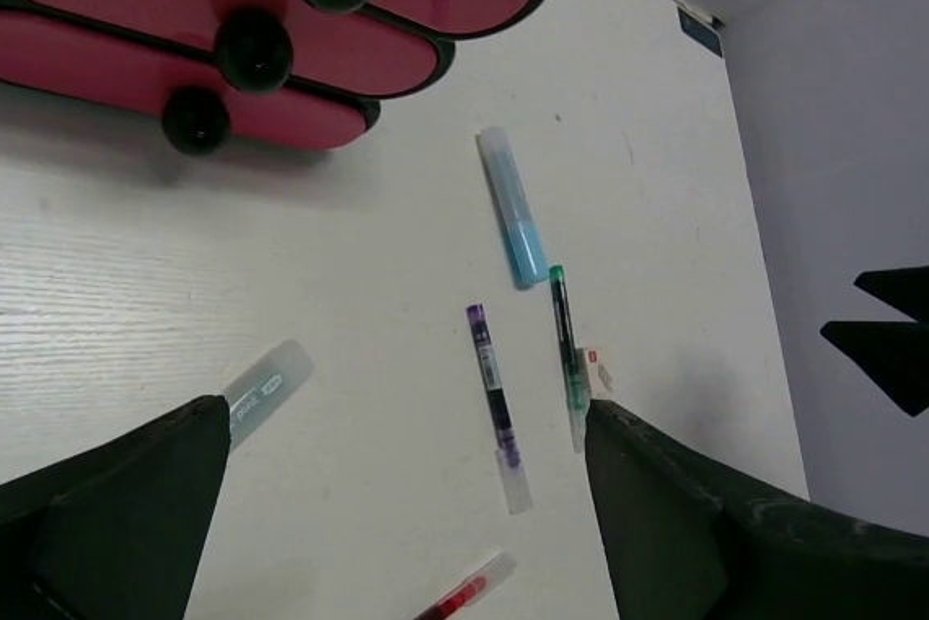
Side of the red pen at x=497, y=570 with respect to the end effector: left or right?
Answer:
Right
Compute the distance along the gripper's forward axis from the finger tips to the red pen.
Answer:
Approximately 6.4 cm
